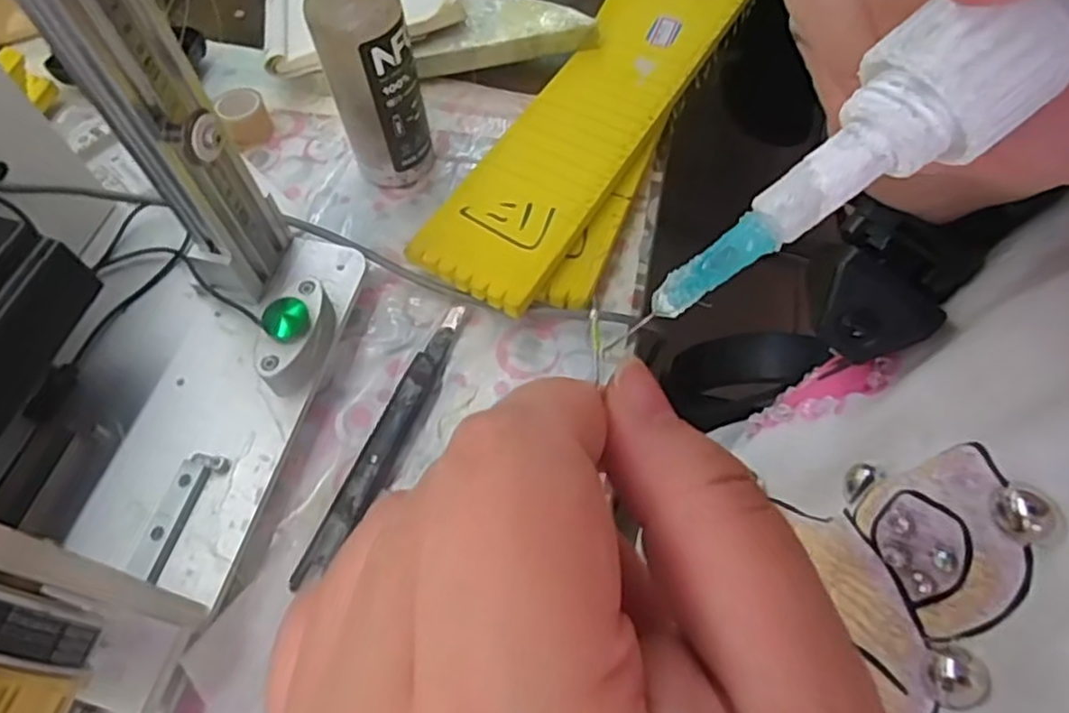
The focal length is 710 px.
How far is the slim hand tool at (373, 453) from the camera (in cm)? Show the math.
Opposite edges: (458, 307), (301, 589)
Physical span across the line of sight ~ 16.8 cm
Span in the image = sqrt((458 - 301)**2 + (589 - 307)**2) = 323 px
Distance from the camera = focal length * physical span / span in the image = 710 * 16.8 / 323 = 36.9 cm
